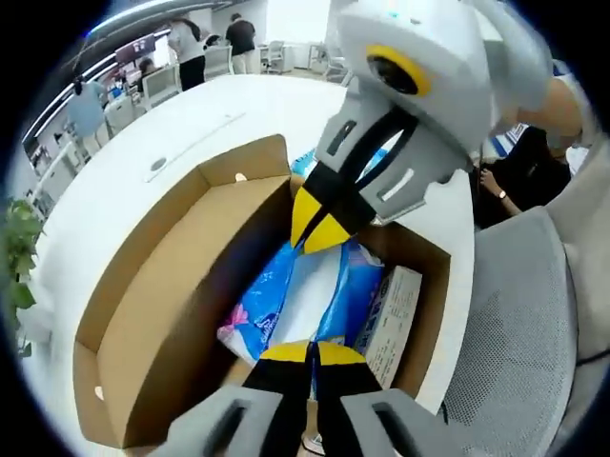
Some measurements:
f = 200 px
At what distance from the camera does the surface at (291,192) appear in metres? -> Roughly 0.168 m
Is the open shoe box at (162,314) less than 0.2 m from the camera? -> Yes
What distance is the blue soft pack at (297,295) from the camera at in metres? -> Roughly 0.143 m
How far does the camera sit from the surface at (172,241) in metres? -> Roughly 0.178 m
